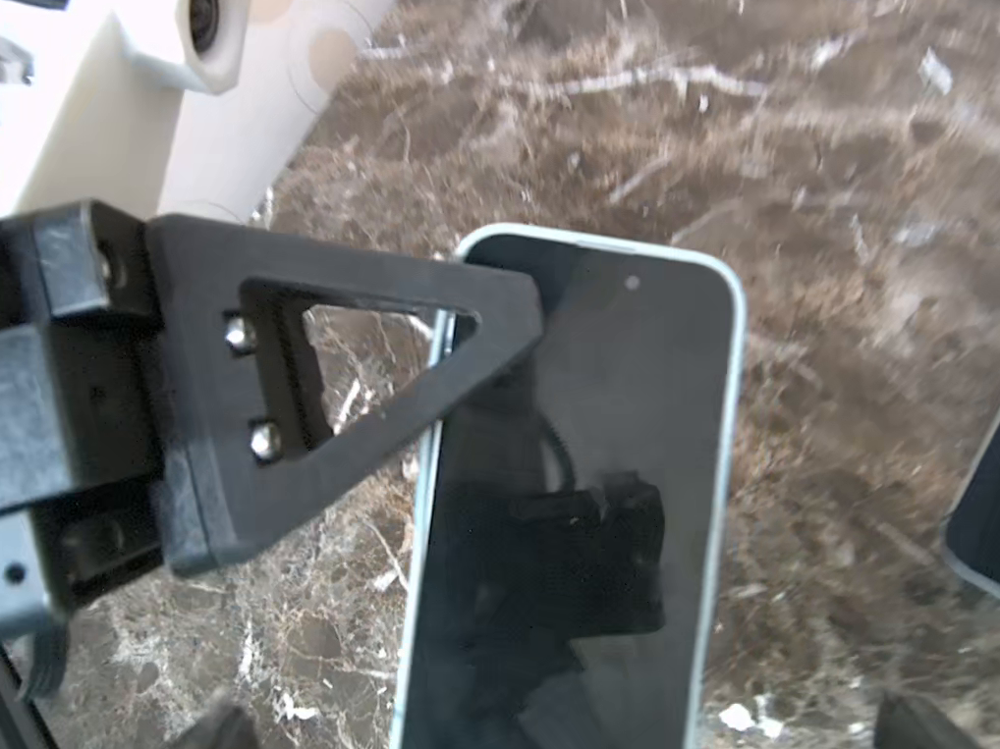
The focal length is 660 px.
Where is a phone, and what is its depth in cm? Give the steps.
Position in the image: (573, 470)
Edges: (415, 550), (715, 584)
Span in pixels = √((715 - 415)² + (584 - 550)²) = 302 px
Physical span ≈ 7.2 cm
Depth = focal length × physical span / span in pixels = 660 × 7.2 / 302 = 15.7 cm
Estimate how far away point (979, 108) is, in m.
0.31
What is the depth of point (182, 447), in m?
0.12
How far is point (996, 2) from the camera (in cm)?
32.9
